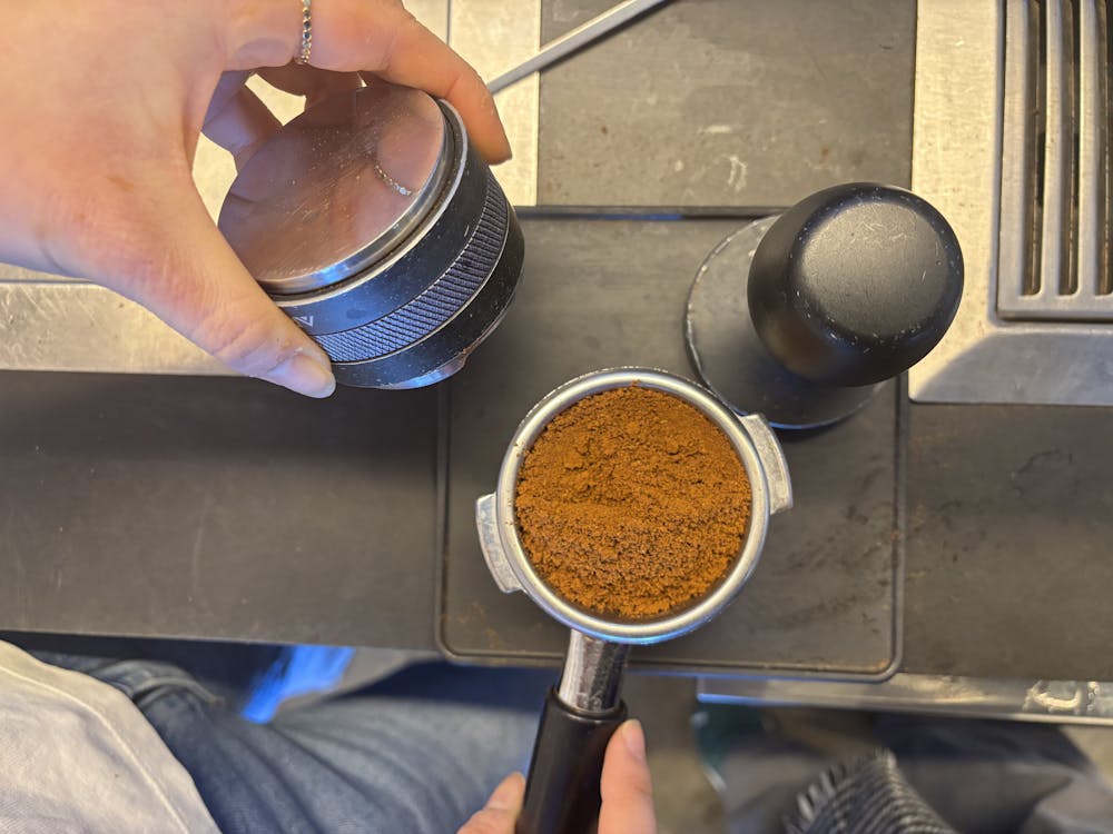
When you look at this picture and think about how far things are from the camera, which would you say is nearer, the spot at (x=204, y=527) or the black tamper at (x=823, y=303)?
black tamper at (x=823, y=303)
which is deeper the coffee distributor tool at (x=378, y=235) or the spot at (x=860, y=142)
spot at (x=860, y=142)
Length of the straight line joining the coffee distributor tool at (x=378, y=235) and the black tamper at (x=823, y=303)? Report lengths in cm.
9.7
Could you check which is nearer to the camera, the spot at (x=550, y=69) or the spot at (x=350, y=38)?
spot at (x=350, y=38)
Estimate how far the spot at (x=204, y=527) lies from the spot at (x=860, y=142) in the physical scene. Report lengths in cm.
22.5
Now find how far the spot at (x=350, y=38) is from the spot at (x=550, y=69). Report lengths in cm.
7.6
